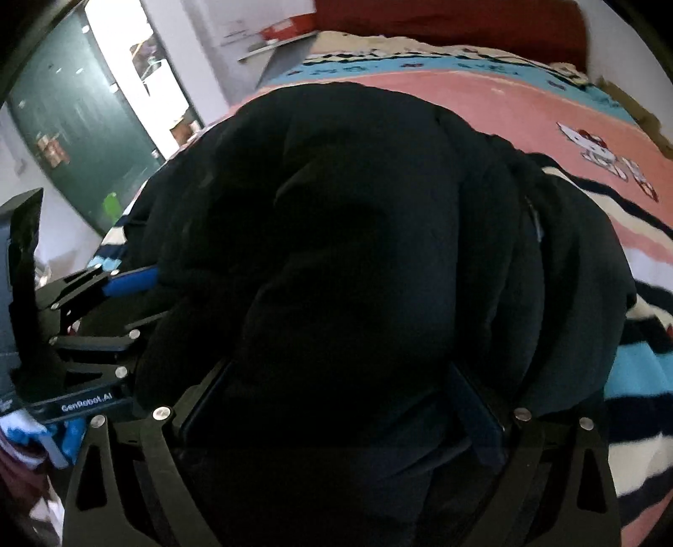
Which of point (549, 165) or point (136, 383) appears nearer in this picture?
point (136, 383)

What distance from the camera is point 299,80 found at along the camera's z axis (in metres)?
0.72

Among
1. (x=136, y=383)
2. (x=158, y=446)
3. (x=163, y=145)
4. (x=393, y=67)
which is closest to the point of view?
(x=158, y=446)

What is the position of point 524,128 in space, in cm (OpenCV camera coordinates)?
(33.7, -29.4, 32.4)

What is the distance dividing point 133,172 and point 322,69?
61.38 inches

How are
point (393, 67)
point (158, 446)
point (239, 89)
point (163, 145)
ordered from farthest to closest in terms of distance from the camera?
point (163, 145)
point (239, 89)
point (393, 67)
point (158, 446)

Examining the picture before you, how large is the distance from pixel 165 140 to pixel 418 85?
2068mm

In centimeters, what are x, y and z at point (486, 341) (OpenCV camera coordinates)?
(6.7, 2.5, 10.5)

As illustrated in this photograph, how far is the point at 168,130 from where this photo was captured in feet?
4.94

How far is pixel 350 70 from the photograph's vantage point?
27.39 inches

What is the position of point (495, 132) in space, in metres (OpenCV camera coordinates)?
(0.255, -0.257, 0.322)

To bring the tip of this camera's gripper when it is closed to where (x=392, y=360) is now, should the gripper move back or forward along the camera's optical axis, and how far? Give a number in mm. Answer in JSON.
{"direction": "back", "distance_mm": 31}

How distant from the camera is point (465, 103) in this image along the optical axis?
0.40 metres

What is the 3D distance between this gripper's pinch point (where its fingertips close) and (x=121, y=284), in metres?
0.17

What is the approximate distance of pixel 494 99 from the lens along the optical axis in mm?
401

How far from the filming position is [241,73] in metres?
0.94

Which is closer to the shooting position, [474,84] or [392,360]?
[392,360]

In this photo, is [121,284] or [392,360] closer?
[392,360]

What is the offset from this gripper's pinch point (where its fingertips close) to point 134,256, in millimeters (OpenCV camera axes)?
(-227, -69, 85)

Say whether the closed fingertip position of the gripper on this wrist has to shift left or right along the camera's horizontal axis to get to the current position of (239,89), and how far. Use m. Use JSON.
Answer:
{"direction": "left", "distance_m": 0.537}

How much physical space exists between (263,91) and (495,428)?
1088 mm

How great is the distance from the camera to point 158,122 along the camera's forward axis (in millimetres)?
1392

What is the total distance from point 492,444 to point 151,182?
1.255ft

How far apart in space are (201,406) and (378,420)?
0.07m

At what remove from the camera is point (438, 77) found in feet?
1.66

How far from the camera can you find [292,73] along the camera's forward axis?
2.745 ft

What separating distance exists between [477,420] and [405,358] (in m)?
0.04
